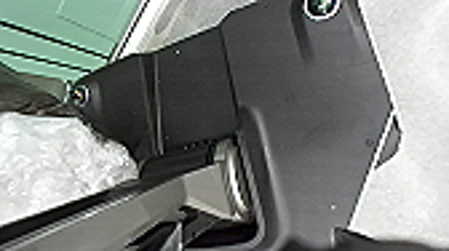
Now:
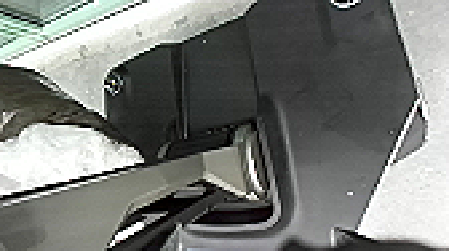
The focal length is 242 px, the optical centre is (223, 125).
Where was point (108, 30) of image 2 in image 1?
hidden
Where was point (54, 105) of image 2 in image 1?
[26, 96]
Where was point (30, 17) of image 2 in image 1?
out of view
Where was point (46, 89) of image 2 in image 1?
[15, 81]
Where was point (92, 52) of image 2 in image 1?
hidden
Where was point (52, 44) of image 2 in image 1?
hidden
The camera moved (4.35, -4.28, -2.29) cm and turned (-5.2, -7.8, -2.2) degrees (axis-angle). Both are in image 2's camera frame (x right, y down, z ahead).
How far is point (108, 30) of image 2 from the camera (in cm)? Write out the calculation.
In image 1: hidden, so can't triangulate
Depth by eye: about 99.5 cm
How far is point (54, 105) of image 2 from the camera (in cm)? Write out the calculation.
In image 1: (26, 96)
Lens distortion: small
With the camera's turn undone = (26, 96) rotated by (5.2, 7.8, 2.2) degrees = (75, 71)
Parallax in y = 71 - 105 = -34 px
Pixels from centre = 71 - 125 = -54 px
Depth = (focal length * move down - pixels from centre * move ahead) / parallax = (242 * (-4.28) - (-54) * (-2.29)) / (-34) = (-1035.76 - 123.66) / (-34) = -1159.42 / (-34) = 34.1 cm
